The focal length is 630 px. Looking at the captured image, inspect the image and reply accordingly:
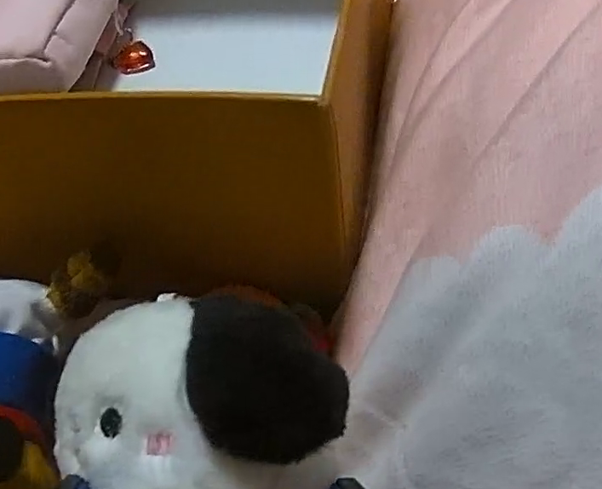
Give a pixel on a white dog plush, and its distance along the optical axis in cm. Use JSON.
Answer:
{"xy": [198, 439], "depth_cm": 12.7}

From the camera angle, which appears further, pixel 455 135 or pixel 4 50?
pixel 4 50

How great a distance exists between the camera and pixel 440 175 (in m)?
0.192

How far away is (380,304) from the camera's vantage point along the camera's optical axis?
195 mm

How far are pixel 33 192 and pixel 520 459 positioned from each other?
17.0cm

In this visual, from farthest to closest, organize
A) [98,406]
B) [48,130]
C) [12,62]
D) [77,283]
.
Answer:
[12,62]
[77,283]
[48,130]
[98,406]

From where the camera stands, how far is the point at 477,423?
14.2 cm

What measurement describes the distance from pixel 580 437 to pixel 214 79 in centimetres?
26.0

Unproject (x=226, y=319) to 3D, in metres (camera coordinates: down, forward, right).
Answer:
(0.014, 0.120, -0.014)

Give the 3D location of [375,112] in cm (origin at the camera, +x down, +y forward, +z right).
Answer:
(-5.2, 24.7, 3.0)

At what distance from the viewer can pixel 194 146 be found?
17.0cm

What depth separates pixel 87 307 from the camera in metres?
0.207

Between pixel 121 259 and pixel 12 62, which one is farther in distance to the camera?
pixel 12 62

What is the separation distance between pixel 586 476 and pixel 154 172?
0.139 meters

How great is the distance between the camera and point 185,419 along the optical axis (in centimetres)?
12.8

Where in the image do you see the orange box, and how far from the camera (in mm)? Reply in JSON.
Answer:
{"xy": [88, 175], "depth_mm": 189}

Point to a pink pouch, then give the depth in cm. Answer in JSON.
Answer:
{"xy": [37, 13], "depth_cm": 29.1}

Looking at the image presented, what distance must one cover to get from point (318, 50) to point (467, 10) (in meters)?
0.113

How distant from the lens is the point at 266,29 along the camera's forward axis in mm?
342

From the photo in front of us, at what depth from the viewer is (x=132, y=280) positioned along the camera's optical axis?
9.56 inches
